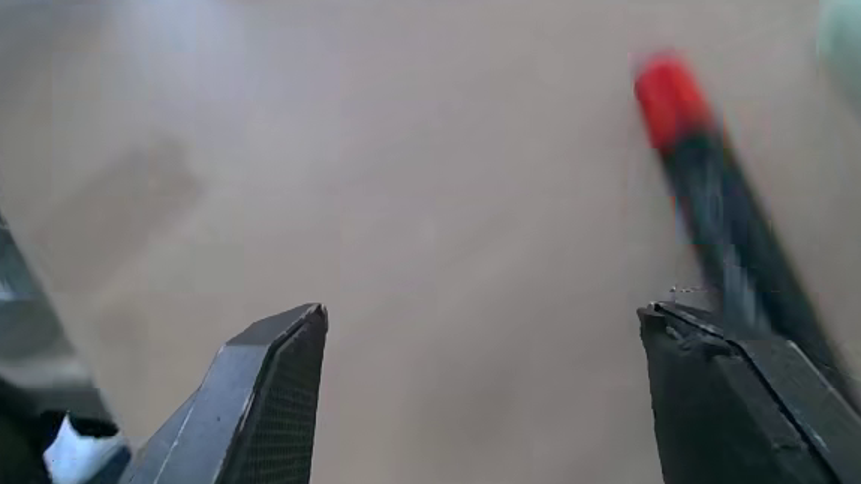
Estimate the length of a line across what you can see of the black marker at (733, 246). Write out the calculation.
Actual size ≈ 2.3 cm
Opposite edges: (699, 264), (771, 228)
Size in the image = √((771 - 699)² + (264 - 228)²) = 80 px
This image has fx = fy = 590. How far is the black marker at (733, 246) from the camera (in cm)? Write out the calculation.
Distance = focal length × actual size / size in the image = 590 × 2.3 / 80 = 17.0 cm
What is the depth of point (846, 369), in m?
0.142
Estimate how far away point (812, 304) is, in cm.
15.3
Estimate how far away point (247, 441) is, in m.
0.063
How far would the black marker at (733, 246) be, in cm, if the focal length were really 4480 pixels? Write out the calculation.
Distance = focal length × actual size / size in the image = 4480 × 2.3 / 80 = 128.8 cm
